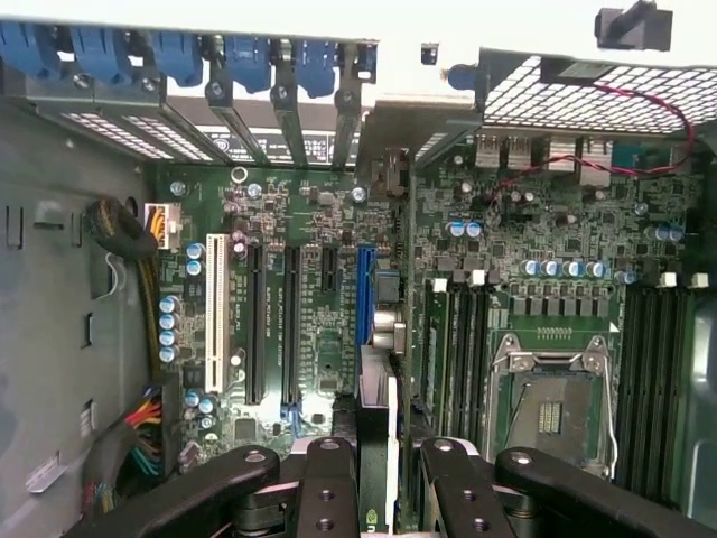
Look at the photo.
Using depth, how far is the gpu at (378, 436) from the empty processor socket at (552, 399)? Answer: 18 centimetres
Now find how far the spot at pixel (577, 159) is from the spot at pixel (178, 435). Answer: 26 centimetres
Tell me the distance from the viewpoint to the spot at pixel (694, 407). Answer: 27 centimetres
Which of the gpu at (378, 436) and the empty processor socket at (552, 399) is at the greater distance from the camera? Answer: the empty processor socket
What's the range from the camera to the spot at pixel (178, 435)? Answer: 25 centimetres
